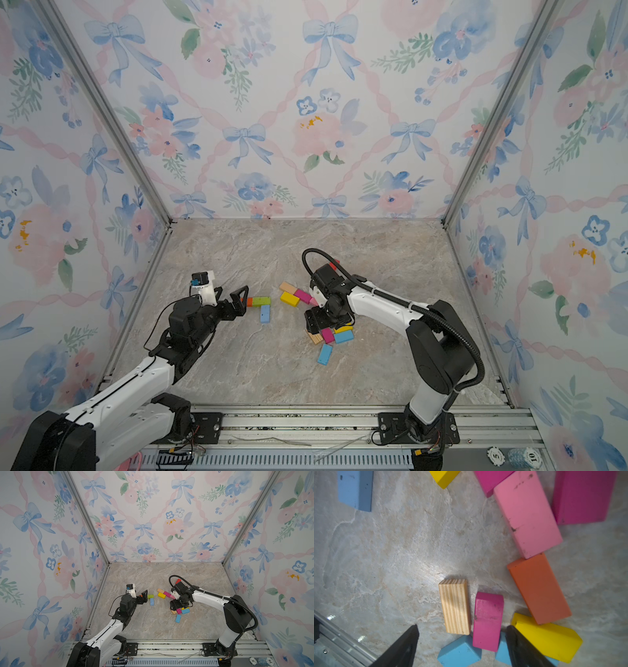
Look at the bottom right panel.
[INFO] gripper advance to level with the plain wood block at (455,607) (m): 0.03
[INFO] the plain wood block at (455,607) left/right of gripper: left
